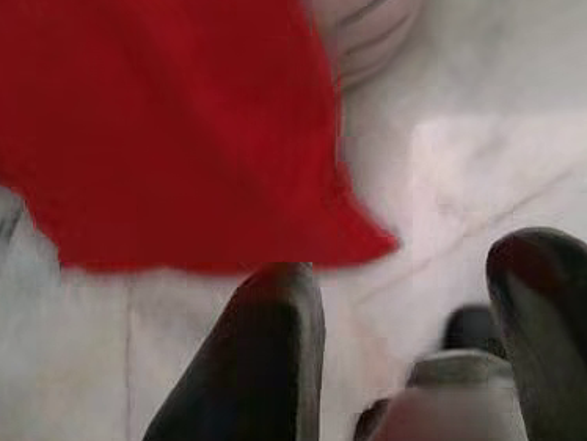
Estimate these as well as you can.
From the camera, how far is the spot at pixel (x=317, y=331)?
The depth is 8.7 centimeters.
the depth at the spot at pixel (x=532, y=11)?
The spot at pixel (x=532, y=11) sits about 62.6 centimeters away.
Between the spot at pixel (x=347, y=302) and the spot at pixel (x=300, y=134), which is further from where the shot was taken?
It's the spot at pixel (x=347, y=302).
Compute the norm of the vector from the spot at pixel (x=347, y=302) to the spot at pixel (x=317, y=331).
Around 57.1 centimeters, point to point.
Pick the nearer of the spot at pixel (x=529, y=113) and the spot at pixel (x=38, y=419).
Going with the spot at pixel (x=529, y=113).
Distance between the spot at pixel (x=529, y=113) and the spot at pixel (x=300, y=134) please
It comes to 26.7 centimeters.
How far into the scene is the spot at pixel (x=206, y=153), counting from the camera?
46.9 centimeters from the camera.
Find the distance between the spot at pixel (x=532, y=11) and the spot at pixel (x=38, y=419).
I'd say 71.8 centimeters.
